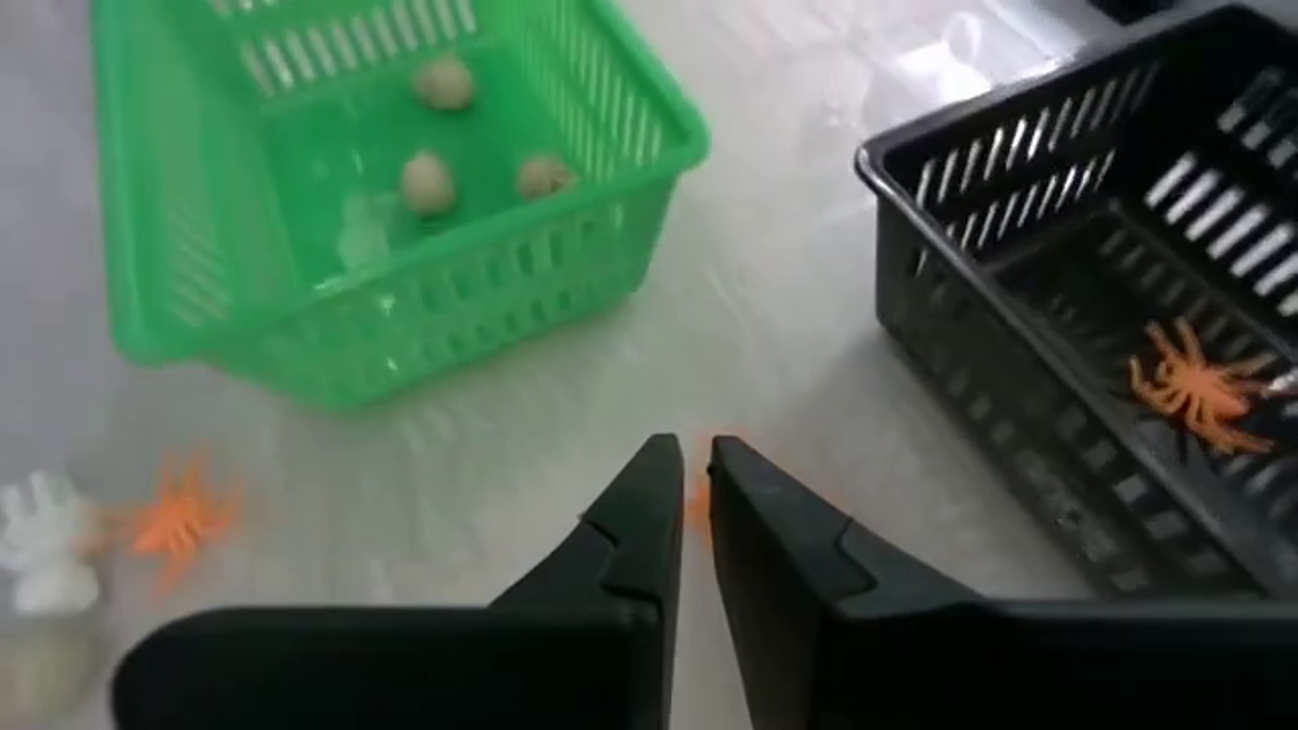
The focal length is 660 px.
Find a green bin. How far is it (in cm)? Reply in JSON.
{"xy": [386, 183], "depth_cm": 20.1}
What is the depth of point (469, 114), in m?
0.214
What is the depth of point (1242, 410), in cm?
15.2
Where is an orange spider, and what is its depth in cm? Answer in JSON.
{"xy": [1199, 386], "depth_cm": 15.5}
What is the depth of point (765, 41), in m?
0.236
